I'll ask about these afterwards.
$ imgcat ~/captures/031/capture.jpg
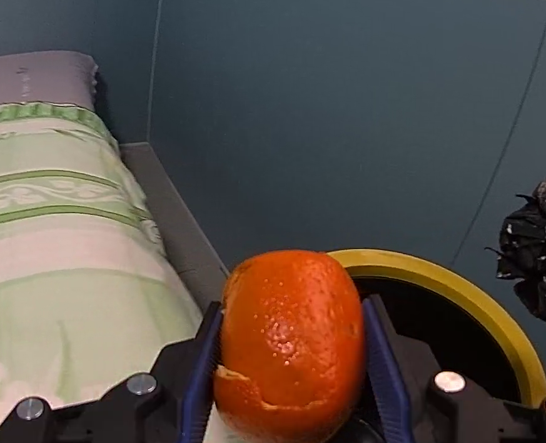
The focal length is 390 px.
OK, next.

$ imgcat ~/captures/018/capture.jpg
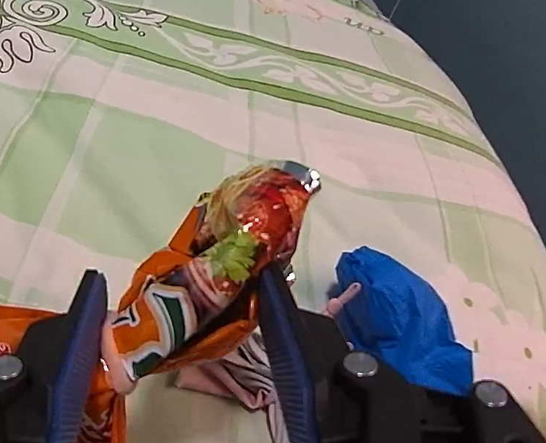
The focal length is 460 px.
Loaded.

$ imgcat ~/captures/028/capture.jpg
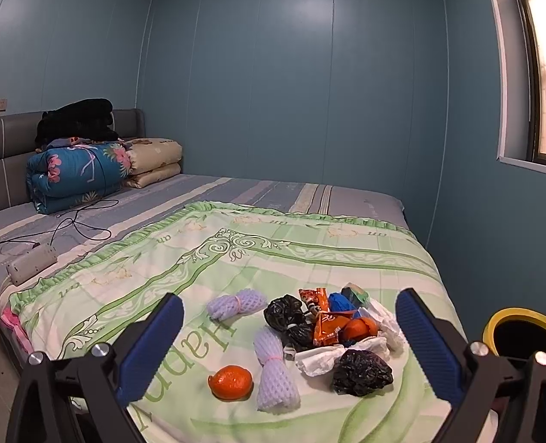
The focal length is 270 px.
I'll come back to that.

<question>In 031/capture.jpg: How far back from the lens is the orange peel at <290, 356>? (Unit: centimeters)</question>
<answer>8.9 centimeters</answer>
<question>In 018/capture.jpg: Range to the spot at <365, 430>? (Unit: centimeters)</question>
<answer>7.0 centimeters</answer>
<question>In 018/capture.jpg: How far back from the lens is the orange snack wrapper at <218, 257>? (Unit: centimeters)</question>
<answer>11.2 centimeters</answer>
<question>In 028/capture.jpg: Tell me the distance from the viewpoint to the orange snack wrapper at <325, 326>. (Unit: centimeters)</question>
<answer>38.0 centimeters</answer>
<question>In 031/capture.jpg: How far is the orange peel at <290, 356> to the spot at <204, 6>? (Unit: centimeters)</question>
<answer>115.5 centimeters</answer>
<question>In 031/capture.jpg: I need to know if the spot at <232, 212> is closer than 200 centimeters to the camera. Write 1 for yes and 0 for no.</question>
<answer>1</answer>
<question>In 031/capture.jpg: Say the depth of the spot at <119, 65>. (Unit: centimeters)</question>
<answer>144.3 centimeters</answer>
